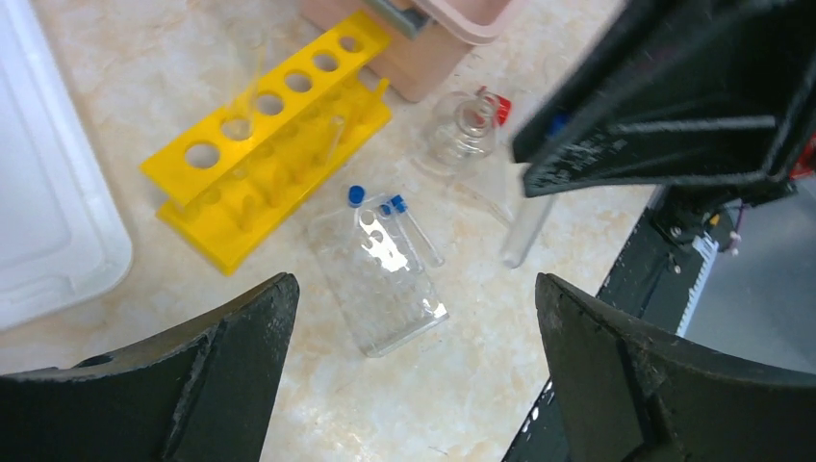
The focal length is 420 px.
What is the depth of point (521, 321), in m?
0.45
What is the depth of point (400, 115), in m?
0.46
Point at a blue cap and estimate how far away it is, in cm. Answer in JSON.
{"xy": [355, 192], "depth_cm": 38.4}
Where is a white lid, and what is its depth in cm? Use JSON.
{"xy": [66, 252], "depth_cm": 30.4}
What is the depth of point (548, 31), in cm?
60.4
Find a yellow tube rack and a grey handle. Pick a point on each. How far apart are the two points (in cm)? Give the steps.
Yellow tube rack: pixel (236, 196), depth ≈ 35.7 cm
Grey handle: pixel (406, 19), depth ≈ 33.0 cm
Gap in the image plane ≈ 20.2 cm
Depth gap = 35.7 - 33.0 = 2.7 cm
Total distance = √(gap in the image plane² + depth gap²) = √(20.2² + 2.7²) = 20.4 cm
